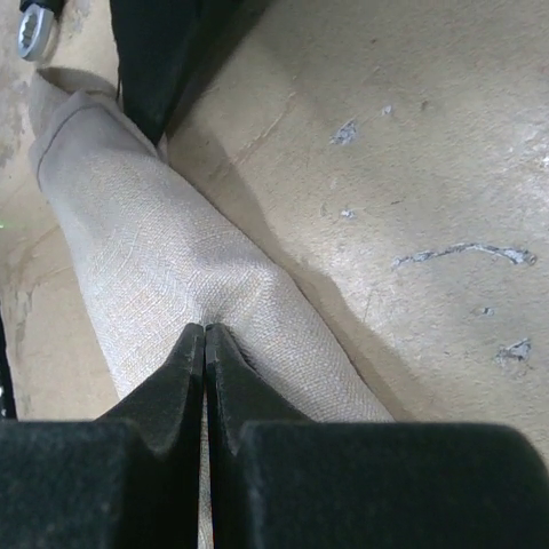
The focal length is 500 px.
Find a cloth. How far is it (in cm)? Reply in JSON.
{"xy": [172, 269], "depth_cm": 15.1}
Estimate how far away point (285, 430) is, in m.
0.034
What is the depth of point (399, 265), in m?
0.123
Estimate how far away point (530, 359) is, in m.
0.101
